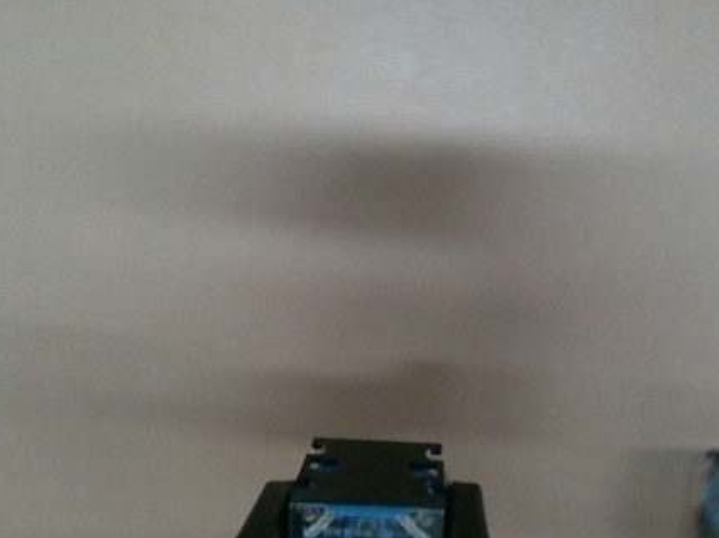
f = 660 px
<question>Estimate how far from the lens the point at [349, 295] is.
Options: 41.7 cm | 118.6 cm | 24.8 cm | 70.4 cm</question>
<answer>24.8 cm</answer>
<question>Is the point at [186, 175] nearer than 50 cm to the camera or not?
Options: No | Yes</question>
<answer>Yes</answer>
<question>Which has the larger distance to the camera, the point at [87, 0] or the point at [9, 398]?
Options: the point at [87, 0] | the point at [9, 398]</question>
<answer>the point at [9, 398]</answer>
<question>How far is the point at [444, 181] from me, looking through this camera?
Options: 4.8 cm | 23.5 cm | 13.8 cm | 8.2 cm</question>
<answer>23.5 cm</answer>
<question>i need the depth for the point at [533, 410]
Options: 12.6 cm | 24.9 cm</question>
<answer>24.9 cm</answer>
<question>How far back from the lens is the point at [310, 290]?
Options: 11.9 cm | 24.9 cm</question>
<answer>24.9 cm</answer>
